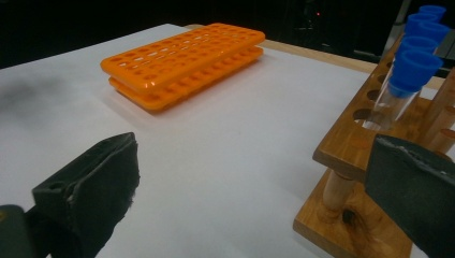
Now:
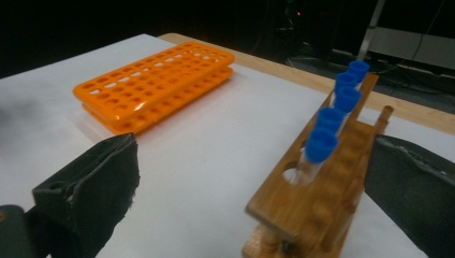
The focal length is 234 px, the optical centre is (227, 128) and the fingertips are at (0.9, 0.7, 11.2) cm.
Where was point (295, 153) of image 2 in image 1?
[362, 101]
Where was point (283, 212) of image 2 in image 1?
[364, 155]
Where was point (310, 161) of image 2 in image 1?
[397, 93]
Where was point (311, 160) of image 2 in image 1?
[402, 91]
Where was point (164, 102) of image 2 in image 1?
[193, 77]
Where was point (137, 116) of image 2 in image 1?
[166, 89]
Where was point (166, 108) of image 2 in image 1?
[196, 82]
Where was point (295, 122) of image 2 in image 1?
[336, 98]
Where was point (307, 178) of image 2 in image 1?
[388, 121]
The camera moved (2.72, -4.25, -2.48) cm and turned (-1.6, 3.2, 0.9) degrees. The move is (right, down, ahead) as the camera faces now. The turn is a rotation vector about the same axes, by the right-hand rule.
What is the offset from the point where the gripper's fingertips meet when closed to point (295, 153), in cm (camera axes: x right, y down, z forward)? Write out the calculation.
Match in image 1: (362, 101)
Lens distortion: small
Corrected for the turn = (362, 101) rotated by (1.6, -3.2, -0.9) degrees = (345, 93)
Parallax in y = 93 - 153 = -60 px
Pixels from centre = 93 - 128 = -35 px
Depth = (focal length * move down - pixels from centre * move ahead) / parallax = (234 * (-4.25) - (-35) * (-2.48)) / (-60) = (-994.5 - 86.8) / (-60) = -1081.3 / (-60) = 18.0 cm
Right of the camera = (x - centre x) * depth / focal length = (295 - 227) * 18.0 / 234 = 5.2 cm
Down from the camera = (y - centre y) * depth / focal length = (153 - 128) * 18.0 / 234 = 1.9 cm
Offset = (right, down, depth) - fingertips = (5.2, 1.9, 18.0) - (0.9, 0.7, 11.2) = (4.3, 1.2, 6.8) cm
Would closing now pinch that exact spot? no
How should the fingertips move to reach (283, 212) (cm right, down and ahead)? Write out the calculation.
Match in image 1: (364, 155)
Lens distortion: small
Corrected for the turn = (364, 155) rotated by (1.6, -3.2, -0.9) degrees = (347, 146)
Parallax in y = 146 - 212 = -66 px
Pixels from centre = 146 - 128 = 18 px
Depth = (focal length * move down - pixels from centre * move ahead) / parallax = (234 * (-4.25) - 18 * (-2.48)) / (-66) = (-994.5 - (-44.64)) / (-66) = -949.86 / (-66) = 14.4 cm
Right of the camera = (x - centre x) * depth / focal length = (283 - 227) * 14.4 / 234 = 3.4 cm
Down from the camera = (y - centre y) * depth / focal length = (212 - 128) * 14.4 / 234 = 5.2 cm
Offset = (right, down, depth) - fingertips = (3.4, 5.2, 14.4) - (0.9, 0.7, 11.2) = (2.5, 4.5, 3.2) cm
Would closing now pinch that exact spot? no
